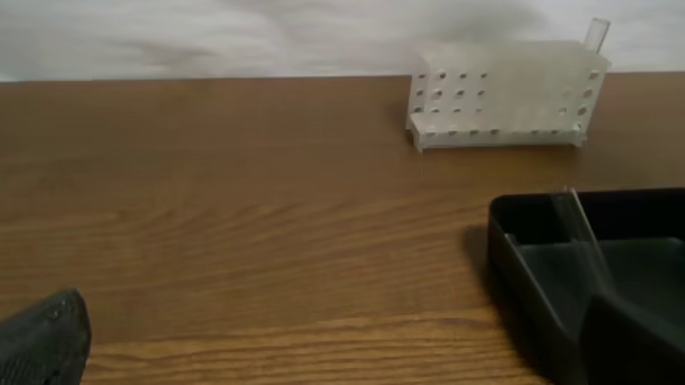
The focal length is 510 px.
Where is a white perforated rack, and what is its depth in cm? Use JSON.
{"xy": [506, 94], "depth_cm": 48.5}
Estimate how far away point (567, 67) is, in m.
0.479
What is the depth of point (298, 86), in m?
0.618
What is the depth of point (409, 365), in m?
0.289
